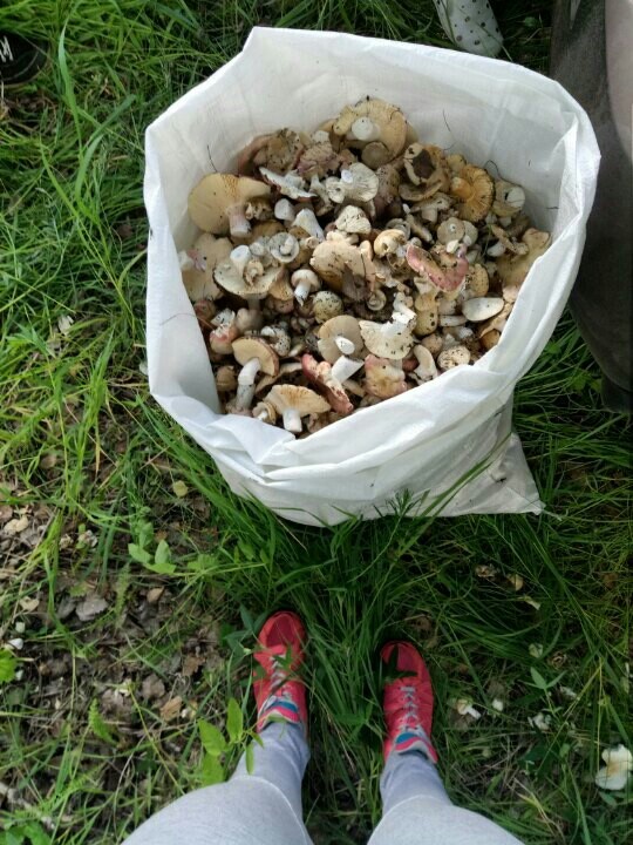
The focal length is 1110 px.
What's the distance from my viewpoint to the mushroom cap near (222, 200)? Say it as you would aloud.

One hundred sixteen centimetres

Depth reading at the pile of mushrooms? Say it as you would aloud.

One hundred eleven centimetres

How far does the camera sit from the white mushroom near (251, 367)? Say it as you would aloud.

One hundred thirteen centimetres

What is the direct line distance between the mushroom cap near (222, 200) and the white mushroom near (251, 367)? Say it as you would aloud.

Eighteen centimetres

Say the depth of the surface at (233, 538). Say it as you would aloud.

One hundred twenty-seven centimetres

